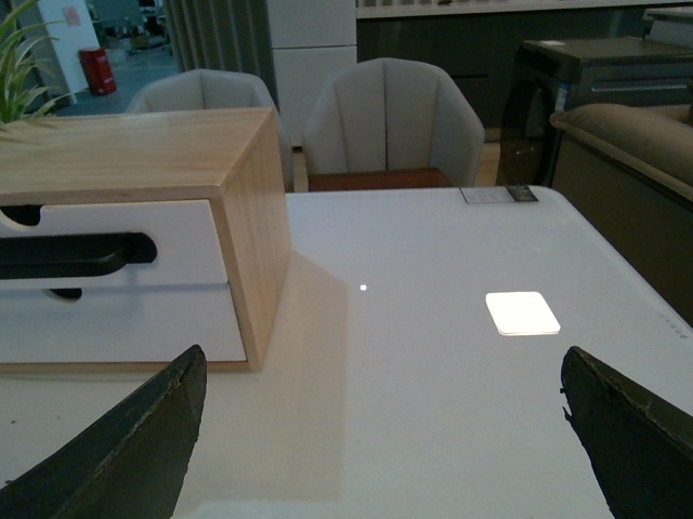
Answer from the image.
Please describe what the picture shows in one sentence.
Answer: The picture shows a wooden drawer unit with white fronts on a white table, with two dark gripper fingers in the foreground and pale upholstered chairs behind the table.
If I'm looking through this camera, how far away is the drawer @ column 179, row 231?
Answer: 35.4 cm.
Tell me whether point column 395, row 290 is closer to the camera than point column 375, row 65.
Answer: Yep.
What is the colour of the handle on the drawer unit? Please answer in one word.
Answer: Black
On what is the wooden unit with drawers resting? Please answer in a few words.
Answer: On the white table
